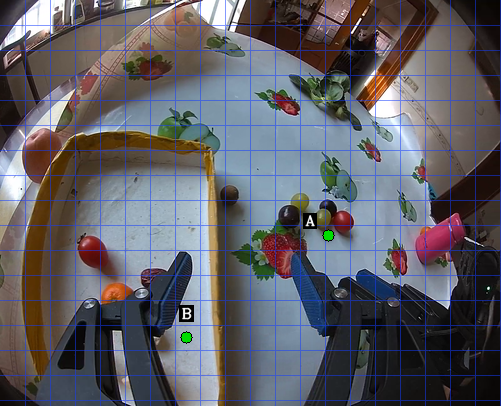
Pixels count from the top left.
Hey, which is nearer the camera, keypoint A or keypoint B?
Keypoint B
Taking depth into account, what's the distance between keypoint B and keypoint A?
0.218 m
